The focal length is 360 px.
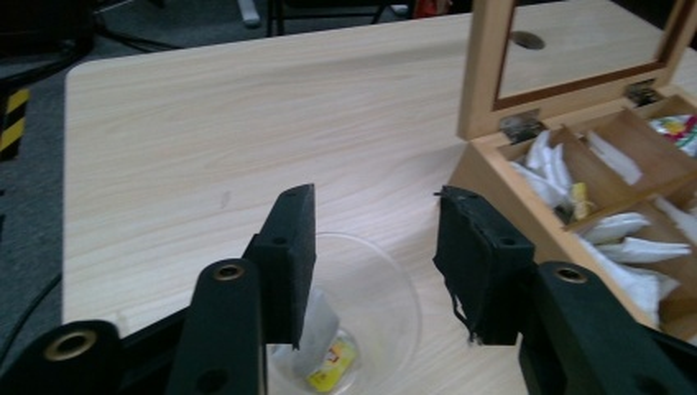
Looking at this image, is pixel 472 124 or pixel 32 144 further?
pixel 32 144

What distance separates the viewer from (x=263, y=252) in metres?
0.074

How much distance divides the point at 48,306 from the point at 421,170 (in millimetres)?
958

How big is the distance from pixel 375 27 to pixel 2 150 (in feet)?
4.089

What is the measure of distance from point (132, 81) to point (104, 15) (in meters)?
1.640

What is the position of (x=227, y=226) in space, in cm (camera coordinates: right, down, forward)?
(-9.2, 2.2, 27.1)

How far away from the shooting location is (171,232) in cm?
26.3

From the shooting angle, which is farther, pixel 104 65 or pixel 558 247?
pixel 104 65

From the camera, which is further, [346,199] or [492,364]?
[346,199]

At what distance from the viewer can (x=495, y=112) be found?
0.244 metres

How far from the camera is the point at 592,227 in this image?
220 mm

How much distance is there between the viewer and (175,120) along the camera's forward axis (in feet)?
1.092

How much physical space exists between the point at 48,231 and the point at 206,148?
0.923 metres

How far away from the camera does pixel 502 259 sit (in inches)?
2.92

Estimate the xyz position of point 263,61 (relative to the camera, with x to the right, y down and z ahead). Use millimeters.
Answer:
(-96, -154, 403)

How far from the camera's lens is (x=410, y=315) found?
24.3 centimetres

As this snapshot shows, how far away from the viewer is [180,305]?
232 millimetres
